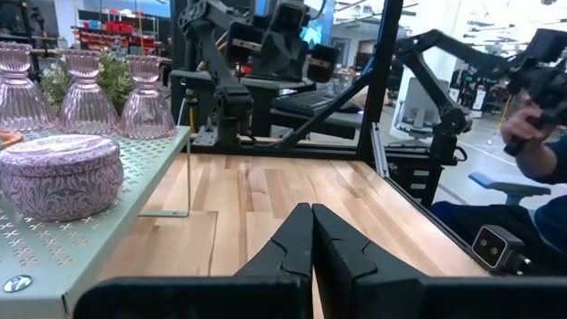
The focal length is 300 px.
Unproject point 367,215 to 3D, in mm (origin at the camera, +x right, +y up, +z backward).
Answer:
(146, -97, -511)

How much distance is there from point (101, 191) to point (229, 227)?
27.1cm

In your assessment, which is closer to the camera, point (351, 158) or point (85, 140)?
point (85, 140)

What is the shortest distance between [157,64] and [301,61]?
9.67 inches

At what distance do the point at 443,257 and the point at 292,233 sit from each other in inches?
17.10

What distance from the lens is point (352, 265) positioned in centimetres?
6.3

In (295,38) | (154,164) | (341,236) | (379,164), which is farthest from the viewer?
(379,164)

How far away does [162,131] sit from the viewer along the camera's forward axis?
1.172 feet

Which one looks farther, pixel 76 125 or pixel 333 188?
pixel 333 188

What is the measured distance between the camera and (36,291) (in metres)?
0.120

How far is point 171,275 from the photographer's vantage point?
1.089 ft

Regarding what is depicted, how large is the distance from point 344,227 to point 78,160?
15.4 centimetres

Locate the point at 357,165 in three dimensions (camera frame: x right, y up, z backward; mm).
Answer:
(185, -16, -740)

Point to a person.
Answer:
(535, 113)

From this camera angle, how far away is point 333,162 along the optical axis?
2.437 ft

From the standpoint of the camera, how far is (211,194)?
20.29 inches

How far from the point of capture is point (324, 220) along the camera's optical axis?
0.292ft

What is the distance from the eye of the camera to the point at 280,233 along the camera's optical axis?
79mm
